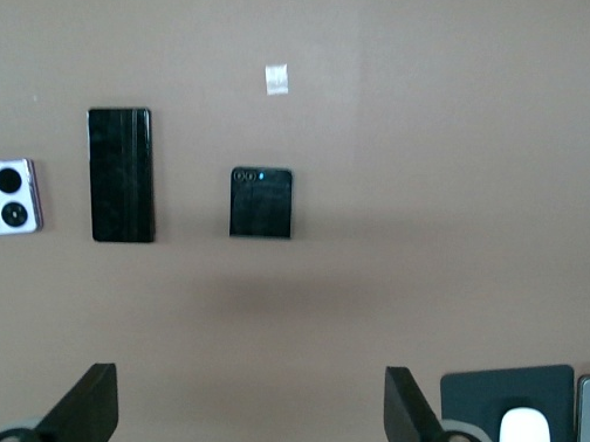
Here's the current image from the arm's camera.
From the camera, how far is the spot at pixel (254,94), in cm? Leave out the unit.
50.4
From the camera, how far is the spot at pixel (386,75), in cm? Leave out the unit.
50.0
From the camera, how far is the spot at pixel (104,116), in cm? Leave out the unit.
50.3
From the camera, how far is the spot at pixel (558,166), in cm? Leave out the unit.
51.9
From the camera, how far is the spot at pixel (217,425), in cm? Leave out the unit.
58.3
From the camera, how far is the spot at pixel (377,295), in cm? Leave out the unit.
55.0
